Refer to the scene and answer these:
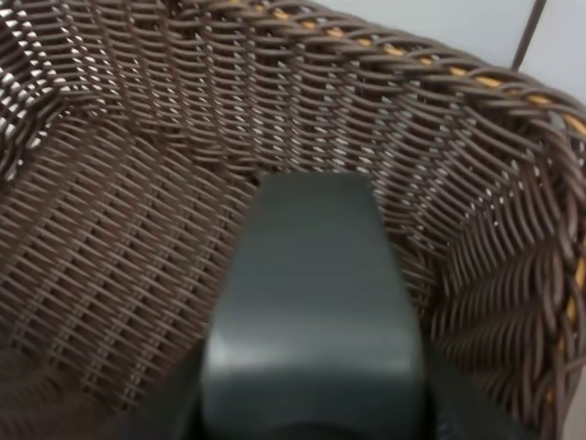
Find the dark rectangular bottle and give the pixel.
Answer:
(316, 313)

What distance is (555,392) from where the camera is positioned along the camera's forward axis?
0.10m

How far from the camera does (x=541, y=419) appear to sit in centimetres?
10.2

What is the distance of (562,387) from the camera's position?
0.10 m

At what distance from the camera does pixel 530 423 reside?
106mm
